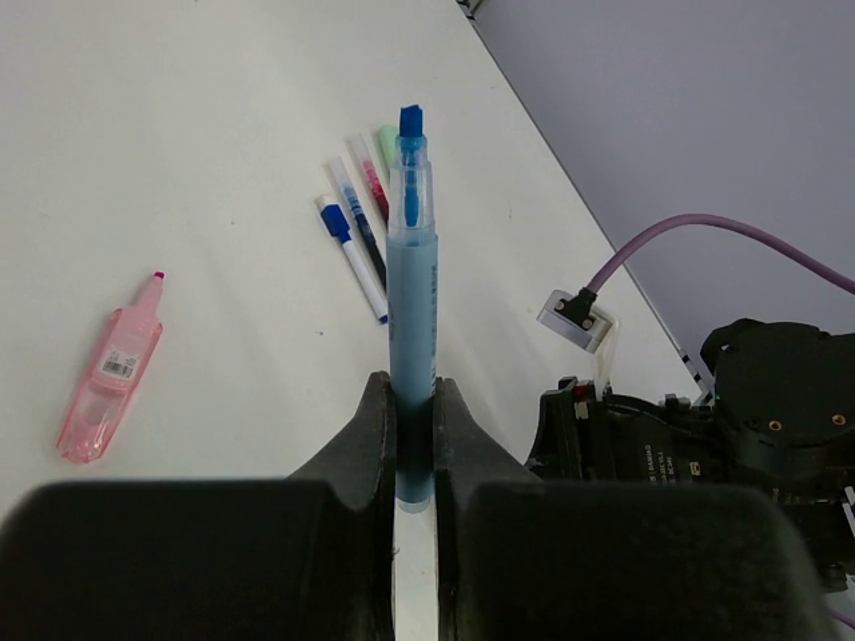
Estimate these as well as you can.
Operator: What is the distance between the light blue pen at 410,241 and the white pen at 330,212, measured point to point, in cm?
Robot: That's roughly 32.2 centimeters.
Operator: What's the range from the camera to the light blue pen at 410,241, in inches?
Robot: Somewhere near 4.1 inches.
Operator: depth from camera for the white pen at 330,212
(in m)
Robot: Looks like 0.409 meters.
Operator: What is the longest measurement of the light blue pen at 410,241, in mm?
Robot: Looks like 93 millimeters.
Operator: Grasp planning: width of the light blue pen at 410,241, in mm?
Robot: Around 10 millimeters, I'd say.
